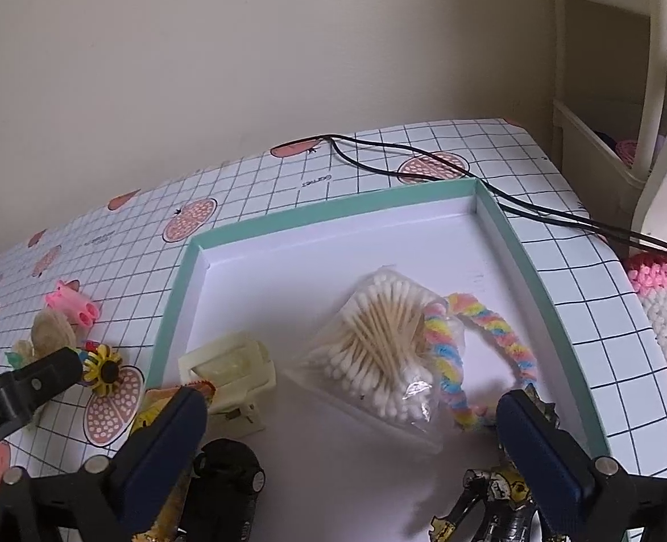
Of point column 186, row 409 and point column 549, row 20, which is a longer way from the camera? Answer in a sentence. Of point column 186, row 409 and point column 549, row 20, the one farther from the camera is point column 549, row 20.
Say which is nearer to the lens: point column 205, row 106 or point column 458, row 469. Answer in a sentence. Between point column 205, row 106 and point column 458, row 469, the lens is nearest to point column 458, row 469.
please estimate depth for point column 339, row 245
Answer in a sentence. Along the camera's viewing axis, point column 339, row 245 is 256 mm out.
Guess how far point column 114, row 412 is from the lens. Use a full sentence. The distance from the camera to point column 114, row 412 comes out to 197 mm.
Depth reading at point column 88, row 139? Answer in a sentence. From the viewpoint of this photo, point column 88, row 139 is 423 mm away.
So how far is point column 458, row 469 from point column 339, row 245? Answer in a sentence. The segment joining point column 458, row 469 and point column 339, row 245 has a length of 171 mm.
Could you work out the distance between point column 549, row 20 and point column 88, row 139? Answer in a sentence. A string stretched from point column 549, row 20 to point column 88, row 139 would measure 680 mm.
